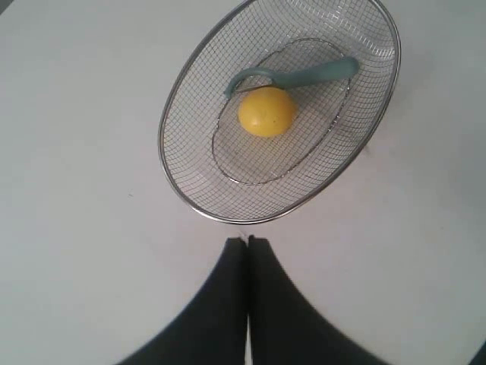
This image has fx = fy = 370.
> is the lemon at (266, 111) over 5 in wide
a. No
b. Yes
a.
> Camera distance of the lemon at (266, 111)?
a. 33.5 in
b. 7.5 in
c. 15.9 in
c.
